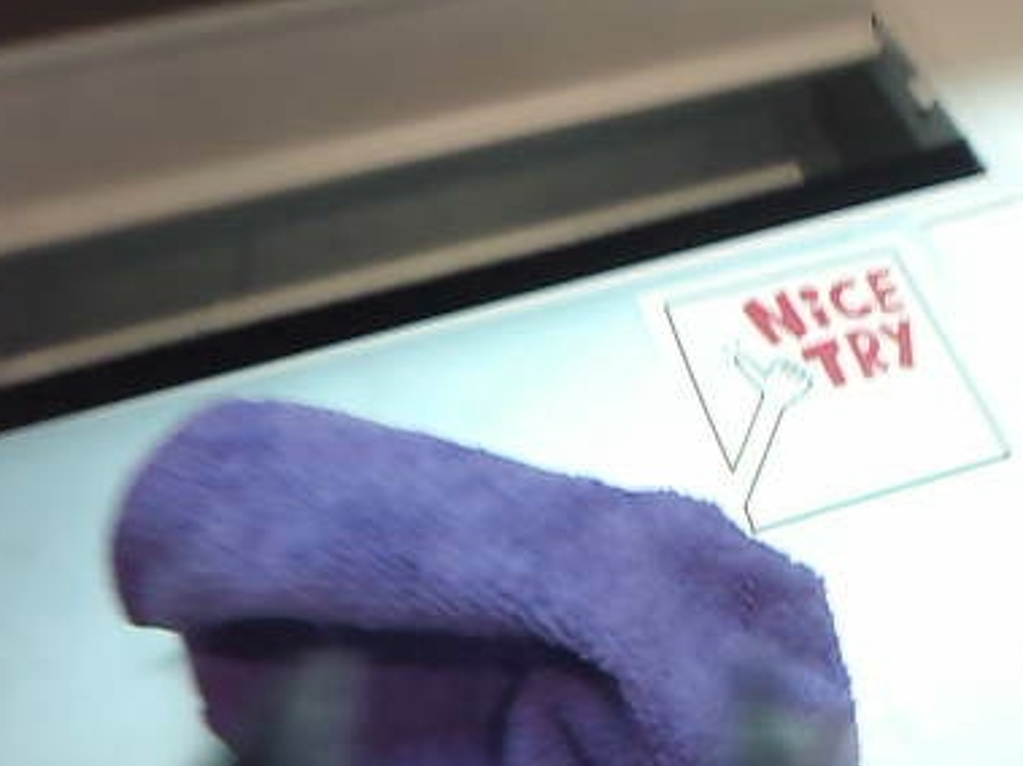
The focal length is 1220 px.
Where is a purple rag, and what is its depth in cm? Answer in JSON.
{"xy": [568, 643], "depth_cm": 19.9}
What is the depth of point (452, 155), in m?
0.435
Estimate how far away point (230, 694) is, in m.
0.257
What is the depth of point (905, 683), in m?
0.298
